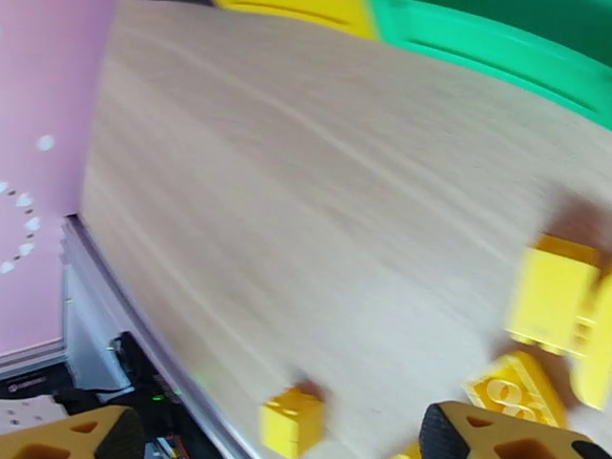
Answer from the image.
The yellow lego at (294, 414) sideways from the fingers: how far?
-> 0.4 inches right
The yellow lego at (294, 414) — depth?
A. 6.3 inches B. 10.9 inches
-> B
